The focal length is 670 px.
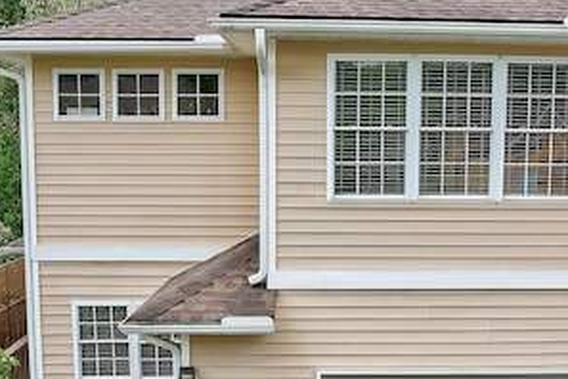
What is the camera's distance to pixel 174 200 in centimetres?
887

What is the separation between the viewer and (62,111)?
29.1ft

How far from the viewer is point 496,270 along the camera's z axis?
6539mm

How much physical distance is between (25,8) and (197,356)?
1202 cm

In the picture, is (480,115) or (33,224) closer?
(480,115)

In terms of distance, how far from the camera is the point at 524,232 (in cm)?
654

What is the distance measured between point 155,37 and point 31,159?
2278mm

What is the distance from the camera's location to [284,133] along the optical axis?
21.8 feet

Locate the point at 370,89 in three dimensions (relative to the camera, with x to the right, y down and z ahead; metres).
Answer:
(0.85, -0.98, 6.60)

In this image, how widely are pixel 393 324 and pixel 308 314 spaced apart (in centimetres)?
85

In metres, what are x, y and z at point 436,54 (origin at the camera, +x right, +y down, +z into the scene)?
(1.49, -1.30, 6.53)

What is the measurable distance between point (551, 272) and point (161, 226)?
488cm

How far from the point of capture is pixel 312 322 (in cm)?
669

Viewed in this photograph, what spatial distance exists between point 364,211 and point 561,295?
2.16m

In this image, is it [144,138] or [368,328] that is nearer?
[368,328]

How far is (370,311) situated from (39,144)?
4.89 meters

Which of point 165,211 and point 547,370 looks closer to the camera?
point 547,370

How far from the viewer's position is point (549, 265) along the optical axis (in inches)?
257

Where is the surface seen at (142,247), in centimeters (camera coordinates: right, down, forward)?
(-182, 77, 886)

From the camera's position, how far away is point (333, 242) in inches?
261

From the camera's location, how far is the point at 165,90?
8.81 meters
